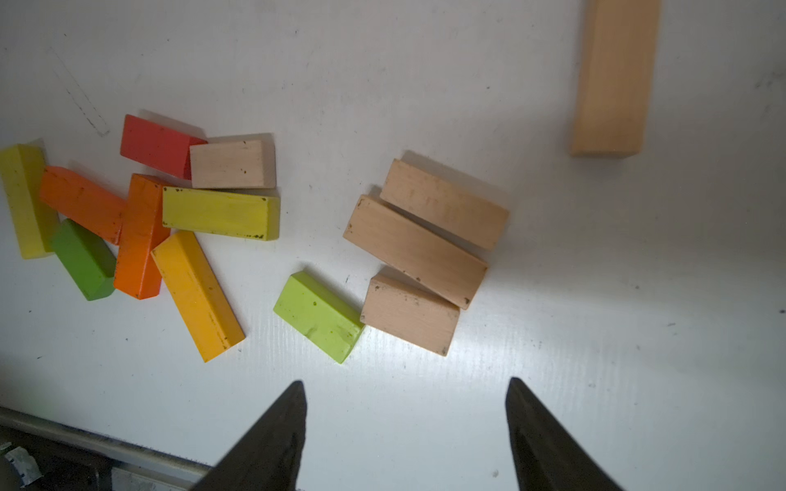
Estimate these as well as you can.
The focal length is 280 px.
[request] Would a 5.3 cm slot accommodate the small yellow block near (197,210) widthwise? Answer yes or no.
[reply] yes
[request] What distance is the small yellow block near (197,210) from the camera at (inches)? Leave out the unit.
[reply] 8
